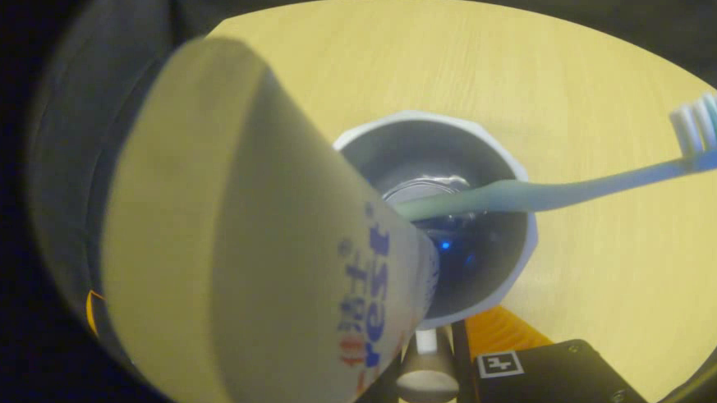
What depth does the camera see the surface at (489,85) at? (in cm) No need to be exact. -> about 20 cm
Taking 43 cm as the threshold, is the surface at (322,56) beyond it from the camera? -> no
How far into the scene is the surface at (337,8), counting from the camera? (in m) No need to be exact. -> about 0.29 m
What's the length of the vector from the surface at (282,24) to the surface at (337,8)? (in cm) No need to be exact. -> about 9 cm
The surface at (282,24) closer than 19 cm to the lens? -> no
